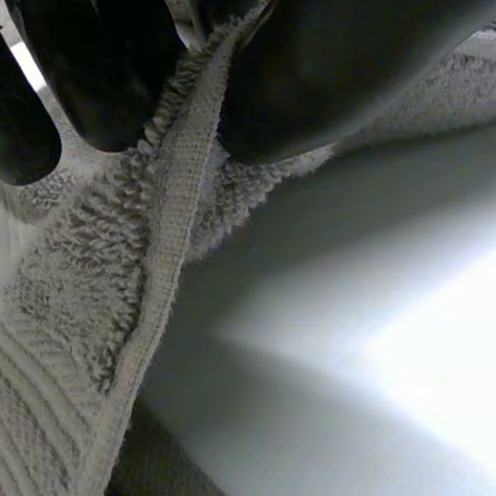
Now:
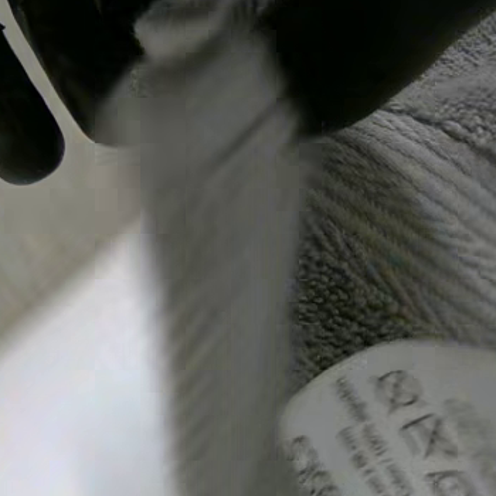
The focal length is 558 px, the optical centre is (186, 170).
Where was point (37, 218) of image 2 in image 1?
out of view
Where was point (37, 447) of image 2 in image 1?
out of view
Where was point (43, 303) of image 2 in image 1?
out of view
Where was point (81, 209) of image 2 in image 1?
out of view
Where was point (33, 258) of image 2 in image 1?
out of view
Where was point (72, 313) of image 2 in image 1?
out of view
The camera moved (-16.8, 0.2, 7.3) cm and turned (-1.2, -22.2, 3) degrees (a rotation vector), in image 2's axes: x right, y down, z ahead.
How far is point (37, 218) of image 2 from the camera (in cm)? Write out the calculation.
In image 1: out of view, so can't triangulate
Depth ≈ 54.8 cm
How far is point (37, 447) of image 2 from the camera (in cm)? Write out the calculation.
In image 1: out of view, so can't triangulate
Depth ≈ 38.9 cm
